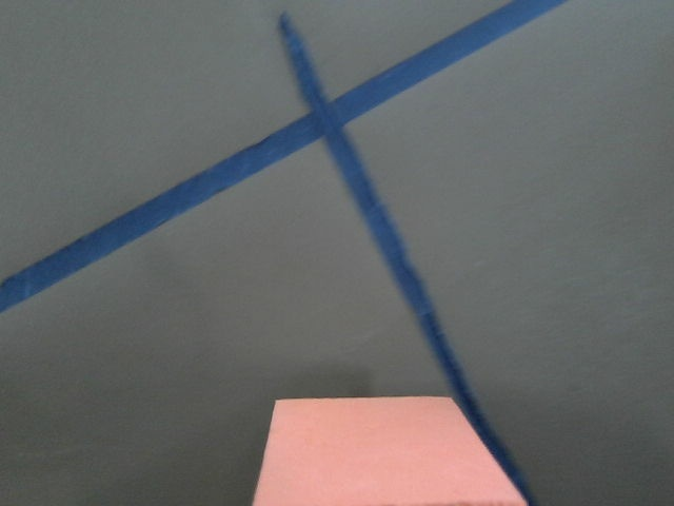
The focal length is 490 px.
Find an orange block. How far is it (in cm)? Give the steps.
Pixel: (377, 450)
Edges: (265, 451), (488, 451)
Apparent size = 488 − 265 = 223 px
Actual size ≈ 6.2 cm
Distance from the camera = focal length × actual size ÷ apparent size = 490 × 6.2 ÷ 223 = 13.6 cm
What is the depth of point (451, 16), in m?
0.191
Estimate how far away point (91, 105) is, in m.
0.181
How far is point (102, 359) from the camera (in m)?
0.186
